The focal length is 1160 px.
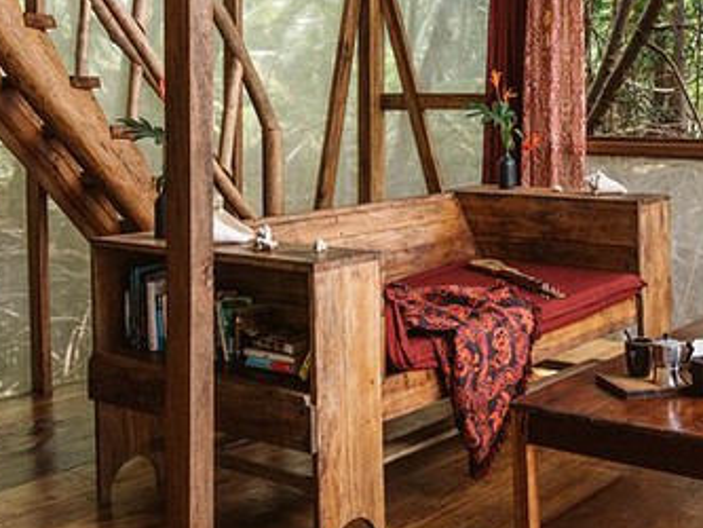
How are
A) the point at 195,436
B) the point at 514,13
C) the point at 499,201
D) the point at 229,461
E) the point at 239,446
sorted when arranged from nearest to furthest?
1. the point at 195,436
2. the point at 229,461
3. the point at 239,446
4. the point at 499,201
5. the point at 514,13

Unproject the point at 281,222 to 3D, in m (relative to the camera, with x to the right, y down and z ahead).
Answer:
(-0.26, -0.15, 4.29)

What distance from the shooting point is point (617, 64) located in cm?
665

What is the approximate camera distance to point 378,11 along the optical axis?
7.16 meters

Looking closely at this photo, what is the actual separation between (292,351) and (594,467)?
142cm

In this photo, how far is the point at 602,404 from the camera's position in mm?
3321

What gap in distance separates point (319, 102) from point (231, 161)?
131cm

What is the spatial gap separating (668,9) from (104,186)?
353 cm

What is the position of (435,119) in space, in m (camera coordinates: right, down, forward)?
(0.53, -0.90, 7.20)

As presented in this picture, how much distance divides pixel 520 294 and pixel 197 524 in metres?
2.02

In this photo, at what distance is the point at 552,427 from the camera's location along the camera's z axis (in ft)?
10.8

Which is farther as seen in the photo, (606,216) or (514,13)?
(514,13)

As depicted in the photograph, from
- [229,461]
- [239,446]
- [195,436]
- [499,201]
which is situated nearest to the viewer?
[195,436]

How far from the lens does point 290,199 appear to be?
6857mm

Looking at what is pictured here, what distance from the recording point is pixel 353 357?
3.47 metres

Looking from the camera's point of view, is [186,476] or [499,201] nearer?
[186,476]

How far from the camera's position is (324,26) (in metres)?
6.94

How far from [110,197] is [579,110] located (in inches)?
113

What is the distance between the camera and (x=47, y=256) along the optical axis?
18.0 ft

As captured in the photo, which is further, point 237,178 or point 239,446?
point 237,178

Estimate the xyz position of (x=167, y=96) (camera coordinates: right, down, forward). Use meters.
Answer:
(-0.46, -0.43, 2.93)

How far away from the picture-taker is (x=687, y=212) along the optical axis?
20.6 ft

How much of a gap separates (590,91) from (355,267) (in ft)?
12.2
